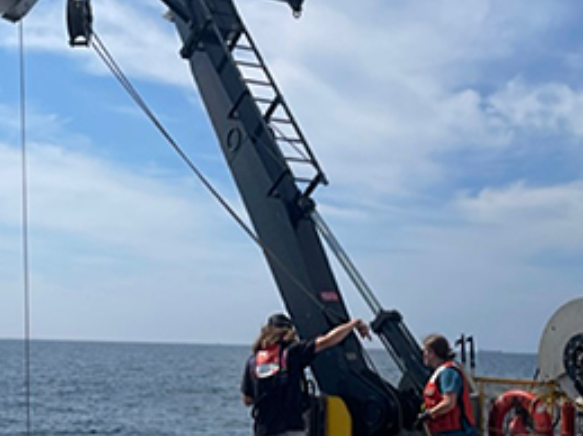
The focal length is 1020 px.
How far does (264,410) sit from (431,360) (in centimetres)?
157

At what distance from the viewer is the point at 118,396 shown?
56.4m

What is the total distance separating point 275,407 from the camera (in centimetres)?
750

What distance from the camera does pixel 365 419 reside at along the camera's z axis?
30.6 ft

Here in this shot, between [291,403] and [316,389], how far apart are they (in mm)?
2557

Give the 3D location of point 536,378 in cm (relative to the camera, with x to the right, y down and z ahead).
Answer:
(233, 153, 964)

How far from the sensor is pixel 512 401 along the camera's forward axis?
9.17 metres

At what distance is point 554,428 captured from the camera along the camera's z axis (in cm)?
915

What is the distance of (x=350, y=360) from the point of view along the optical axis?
962cm

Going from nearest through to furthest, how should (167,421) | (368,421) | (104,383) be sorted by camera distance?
(368,421) → (167,421) → (104,383)

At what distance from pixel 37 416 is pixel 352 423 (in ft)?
111

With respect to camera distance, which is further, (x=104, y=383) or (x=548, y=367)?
(x=104, y=383)

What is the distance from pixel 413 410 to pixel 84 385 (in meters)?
60.0

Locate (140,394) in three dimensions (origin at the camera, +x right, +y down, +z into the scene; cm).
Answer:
(-891, 1044, 5912)

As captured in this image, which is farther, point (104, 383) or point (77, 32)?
point (104, 383)

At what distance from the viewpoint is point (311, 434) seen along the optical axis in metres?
9.70

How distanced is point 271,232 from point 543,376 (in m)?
2.97

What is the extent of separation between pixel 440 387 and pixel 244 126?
3.64m

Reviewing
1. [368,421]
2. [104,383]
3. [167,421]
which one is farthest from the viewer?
[104,383]

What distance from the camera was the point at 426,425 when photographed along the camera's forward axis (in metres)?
8.22

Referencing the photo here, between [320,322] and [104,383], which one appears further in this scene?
[104,383]

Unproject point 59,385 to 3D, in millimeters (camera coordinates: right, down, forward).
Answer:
(-15168, 10960, 65267)

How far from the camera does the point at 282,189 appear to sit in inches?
396
